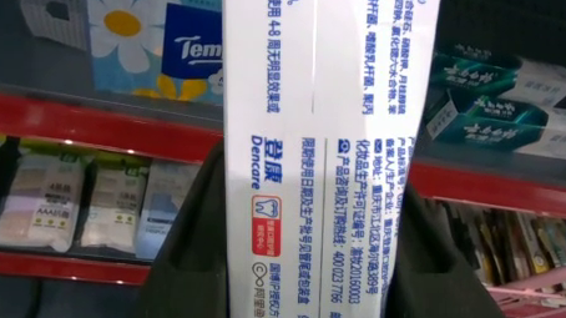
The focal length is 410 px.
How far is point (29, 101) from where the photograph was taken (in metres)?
0.365

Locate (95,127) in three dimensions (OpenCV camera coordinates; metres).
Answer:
(-0.180, -0.029, 0.385)

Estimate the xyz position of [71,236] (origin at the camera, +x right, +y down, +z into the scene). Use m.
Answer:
(-0.370, 0.136, 0.698)

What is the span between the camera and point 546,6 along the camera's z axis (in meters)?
0.676

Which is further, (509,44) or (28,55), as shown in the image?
(509,44)

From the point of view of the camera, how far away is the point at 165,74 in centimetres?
37.9

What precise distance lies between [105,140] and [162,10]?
14.3cm

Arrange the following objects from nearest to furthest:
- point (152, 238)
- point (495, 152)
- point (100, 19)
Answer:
point (100, 19) < point (495, 152) < point (152, 238)

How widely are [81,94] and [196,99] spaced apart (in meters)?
0.108

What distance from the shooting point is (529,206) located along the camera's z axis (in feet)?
1.745

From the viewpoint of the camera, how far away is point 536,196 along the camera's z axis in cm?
52.4

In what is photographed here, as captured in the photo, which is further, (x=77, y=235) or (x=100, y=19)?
(x=77, y=235)

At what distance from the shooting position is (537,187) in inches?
20.35

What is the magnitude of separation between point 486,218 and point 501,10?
54.2 cm

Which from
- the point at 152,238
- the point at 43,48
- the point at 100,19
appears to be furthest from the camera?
the point at 152,238

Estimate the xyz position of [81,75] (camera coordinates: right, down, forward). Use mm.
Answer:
(-199, -82, 396)

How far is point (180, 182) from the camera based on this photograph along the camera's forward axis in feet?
2.561

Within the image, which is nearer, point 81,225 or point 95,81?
point 95,81

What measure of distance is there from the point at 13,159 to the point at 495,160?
31.38 inches

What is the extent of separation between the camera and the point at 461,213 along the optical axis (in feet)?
3.214

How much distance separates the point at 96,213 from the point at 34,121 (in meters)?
0.390

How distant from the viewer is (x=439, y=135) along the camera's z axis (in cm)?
49.0

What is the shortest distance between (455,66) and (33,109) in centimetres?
49.0
